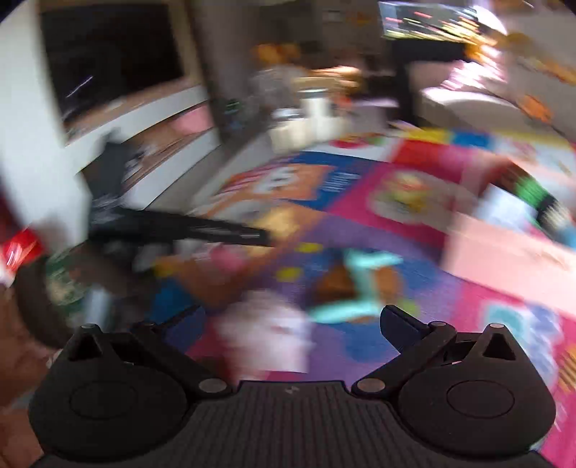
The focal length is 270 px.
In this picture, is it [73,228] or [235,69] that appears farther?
[235,69]

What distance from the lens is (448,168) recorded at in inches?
15.50

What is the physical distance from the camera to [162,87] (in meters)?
1.953

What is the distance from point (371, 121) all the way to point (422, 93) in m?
0.995

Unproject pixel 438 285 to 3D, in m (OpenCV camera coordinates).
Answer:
(0.141, 0.041, 0.230)

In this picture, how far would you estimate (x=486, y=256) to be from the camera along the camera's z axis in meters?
0.196

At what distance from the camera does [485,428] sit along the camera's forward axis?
0.034 meters

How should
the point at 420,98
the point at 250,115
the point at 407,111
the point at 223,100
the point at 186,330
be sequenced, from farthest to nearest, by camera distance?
the point at 250,115 → the point at 223,100 → the point at 407,111 → the point at 420,98 → the point at 186,330

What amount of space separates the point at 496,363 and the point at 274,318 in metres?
0.206

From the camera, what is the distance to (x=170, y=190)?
6.535 ft

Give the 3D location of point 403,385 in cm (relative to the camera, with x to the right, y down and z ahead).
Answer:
(2.6, 3.4, 5.3)

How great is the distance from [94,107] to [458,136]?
7.238 feet

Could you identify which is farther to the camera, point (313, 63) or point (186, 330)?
point (313, 63)

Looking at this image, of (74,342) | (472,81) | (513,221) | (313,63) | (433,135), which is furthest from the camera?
(313,63)

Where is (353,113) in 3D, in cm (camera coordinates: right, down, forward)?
(32.1, -67.5, 126.3)

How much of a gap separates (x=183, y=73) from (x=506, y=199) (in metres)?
2.876

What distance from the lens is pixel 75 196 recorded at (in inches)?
53.61

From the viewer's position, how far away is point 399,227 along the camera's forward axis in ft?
1.012

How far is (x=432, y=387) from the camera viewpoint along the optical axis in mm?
50

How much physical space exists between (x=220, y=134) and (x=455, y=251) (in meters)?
2.982

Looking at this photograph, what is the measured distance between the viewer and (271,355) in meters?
0.210

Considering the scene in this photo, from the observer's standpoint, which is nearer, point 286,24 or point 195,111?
point 195,111

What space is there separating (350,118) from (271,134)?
394 mm
